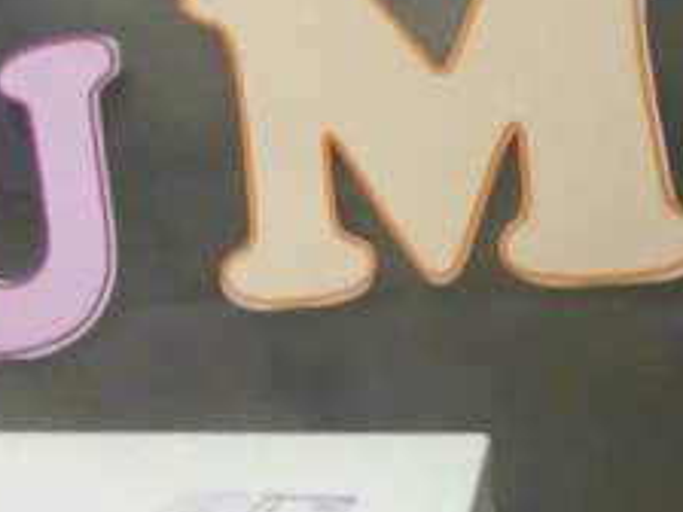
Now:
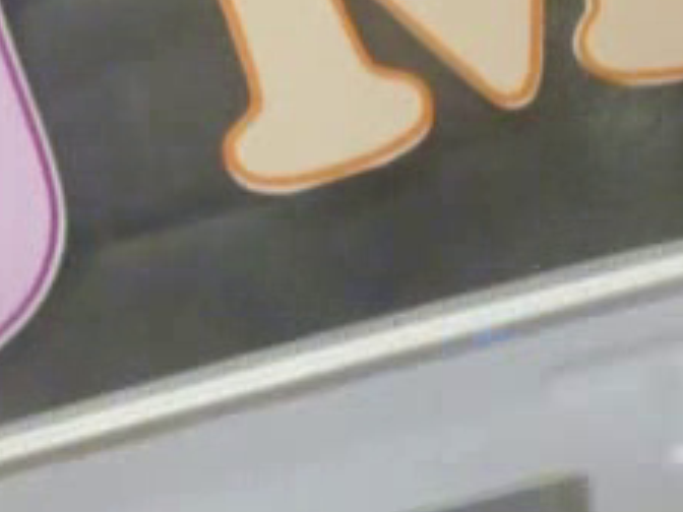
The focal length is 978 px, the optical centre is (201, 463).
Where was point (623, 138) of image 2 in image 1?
[520, 321]
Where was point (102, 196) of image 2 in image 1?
[143, 270]
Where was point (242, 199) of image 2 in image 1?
[230, 302]
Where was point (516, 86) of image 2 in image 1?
[444, 268]
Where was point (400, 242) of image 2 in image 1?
[335, 354]
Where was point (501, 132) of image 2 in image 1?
[430, 297]
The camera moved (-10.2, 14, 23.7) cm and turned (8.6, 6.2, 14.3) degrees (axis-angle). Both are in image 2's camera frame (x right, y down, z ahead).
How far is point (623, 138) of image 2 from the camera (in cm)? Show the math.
Match in image 1: (520, 321)
Lens distortion: too large to triangulate
Depth ≈ 47.1 cm
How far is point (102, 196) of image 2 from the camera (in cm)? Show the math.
Match in image 1: (143, 270)
Lens distortion: too large to triangulate
Depth ≈ 54.1 cm
